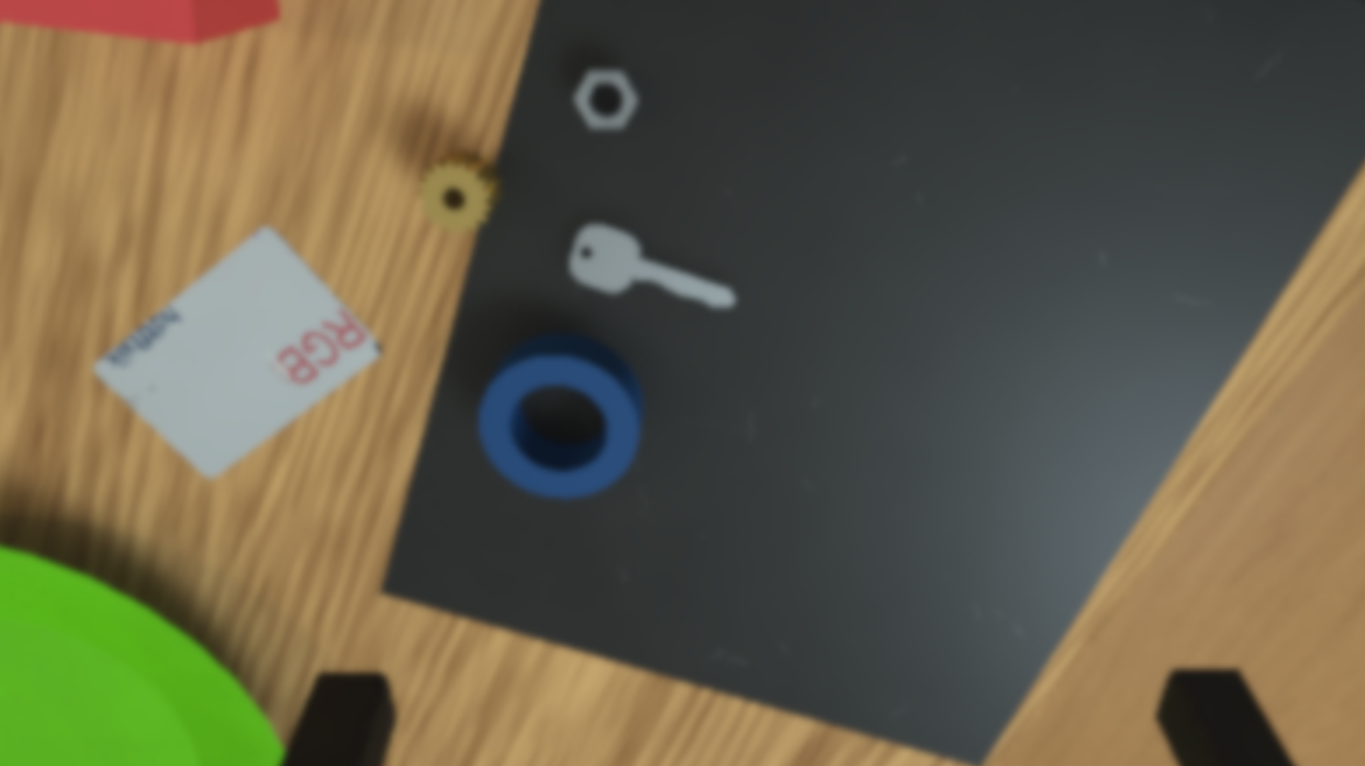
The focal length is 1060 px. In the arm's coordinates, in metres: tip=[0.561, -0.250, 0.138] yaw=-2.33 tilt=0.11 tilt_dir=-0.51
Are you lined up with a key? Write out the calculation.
Key: pixel (628, 264)
Spot straight below the gripper: (747, 188)
Offset right in the picture ≈ -0.037 m
Offset up in the picture ≈ -0.023 m
Picture right, in the arm's axes = (cos(yaw), sin(yaw)) = (cos(-2.33), sin(-2.33)) = (-0.688, -0.725)
Picture up, in the arm's axes = (-sin(yaw), cos(yaw)) = (0.725, -0.688)
Move = offset right × picture right + offset up × picture up = -0.037 × (-0.688, -0.725) + (-0.023) × (0.725, -0.688) = (0.009, 0.043) m
Target = tip + move = (0.561, -0.250) + (0.009, 0.043) = (0.570, -0.207) m
Length of the move = √(0.009² + 0.043²) = 0.044 m
Lined up (within 0.02 m)? 0.044 ≥ 0.02, so no
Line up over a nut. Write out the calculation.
Nut: pixel (596, 113)
Spot straight below the gripper: (747, 188)
Offset right in the picture ≈ -0.045 m
Offset up in the picture ≈ 0.024 m
Picture right, in the arm's axes = (cos(yaw), sin(yaw)) = (cos(-2.33), sin(-2.33)) = (-0.688, -0.725)
Picture up, in the arm's axes = (-sin(yaw), cos(yaw)) = (0.725, -0.688)
Move = offset right × picture right + offset up × picture up = -0.045 × (-0.688, -0.725) + 0.024 × (0.725, -0.688) = (0.048, 0.016) m
Target = tip + move = (0.561, -0.250) + (0.048, 0.016) = (0.609, -0.234) m
Length of the move = √(0.048² + 0.016²) = 0.051 m
Lined up already (within 0.02 m)? 0.051 ≥ 0.02, so no
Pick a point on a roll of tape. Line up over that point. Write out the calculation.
Roll of tape: pixel (540, 452)
Spot straight below the gripper: (747, 188)
Offset right in the picture ≈ -0.068 m
Offset up in the picture ≈ -0.088 m
Picture right, in the arm's axes = (cos(yaw), sin(yaw)) = (cos(-2.33), sin(-2.33)) = (-0.688, -0.725)
Picture up, in the arm's axes = (-sin(yaw), cos(yaw)) = (0.725, -0.688)
Move = offset right × picture right + offset up × picture up = -0.068 × (-0.688, -0.725) + (-0.088) × (0.725, -0.688) = (-0.017, 0.110) m
Target = tip + move = (0.561, -0.250) + (-0.017, 0.110) = (0.544, -0.140) m
Length of the move = √((-0.017)² + 0.110²) = 0.111 m
Lined up already (within 0.02 m)? 0.111 ≥ 0.02, so no
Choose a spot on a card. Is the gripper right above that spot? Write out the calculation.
Card: pixel (239, 355)
Spot straight below the gripper: (747, 188)
Offset right in the picture ≈ -0.168 m
Offset up in the picture ≈ -0.058 m
Picture right, in the arm's axes = (cos(yaw), sin(yaw)) = (cos(-2.33), sin(-2.33)) = (-0.688, -0.725)
Picture up, in the arm's axes = (-sin(yaw), cos(yaw)) = (0.725, -0.688)
Move = offset right × picture right + offset up × picture up = -0.168 × (-0.688, -0.725) + (-0.058) × (0.725, -0.688) = (0.074, 0.162) m
Target = tip + move = (0.561, -0.250) + (0.074, 0.162) = (0.635, -0.088) m
Length of the move = √(0.074² + 0.162²) = 0.178 m
Lined up (within 0.02 m)? 0.178 ≥ 0.02, so no
